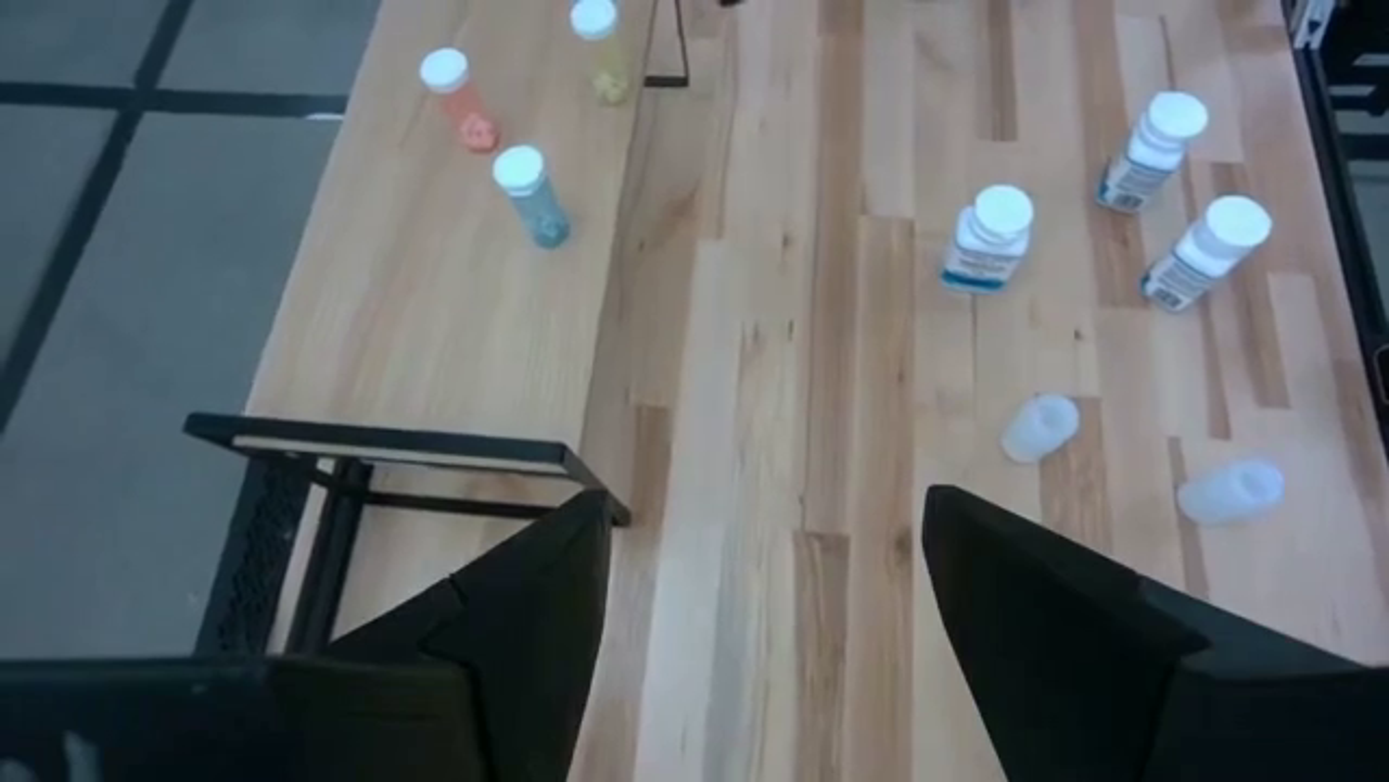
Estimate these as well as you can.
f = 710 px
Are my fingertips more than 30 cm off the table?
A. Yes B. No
A
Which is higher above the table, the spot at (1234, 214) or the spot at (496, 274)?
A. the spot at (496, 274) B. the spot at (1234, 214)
A
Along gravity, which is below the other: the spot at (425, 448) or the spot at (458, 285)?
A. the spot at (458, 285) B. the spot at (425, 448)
A
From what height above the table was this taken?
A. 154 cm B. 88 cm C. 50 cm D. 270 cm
C
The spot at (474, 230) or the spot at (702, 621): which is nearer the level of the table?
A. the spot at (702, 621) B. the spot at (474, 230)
A
